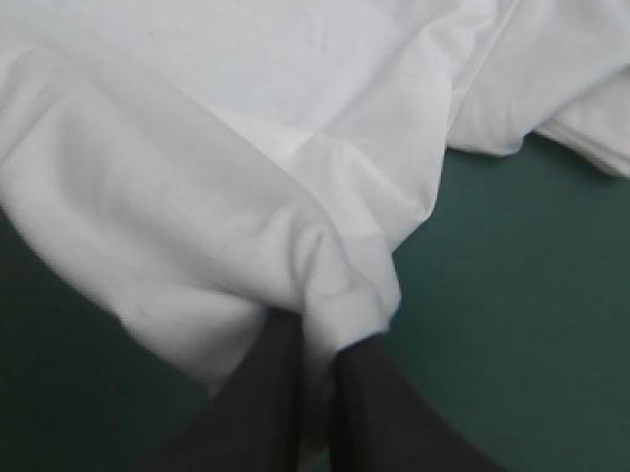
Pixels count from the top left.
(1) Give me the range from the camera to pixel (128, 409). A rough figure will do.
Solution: 12 inches.
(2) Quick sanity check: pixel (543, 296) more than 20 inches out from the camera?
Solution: No.
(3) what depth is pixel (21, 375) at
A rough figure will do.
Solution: 12 inches.
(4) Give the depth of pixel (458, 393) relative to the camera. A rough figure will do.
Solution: 11 inches.
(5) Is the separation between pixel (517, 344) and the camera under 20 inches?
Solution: Yes.
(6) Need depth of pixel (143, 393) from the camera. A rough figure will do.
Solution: 12 inches.
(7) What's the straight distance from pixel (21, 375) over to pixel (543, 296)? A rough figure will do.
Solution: 10 inches.
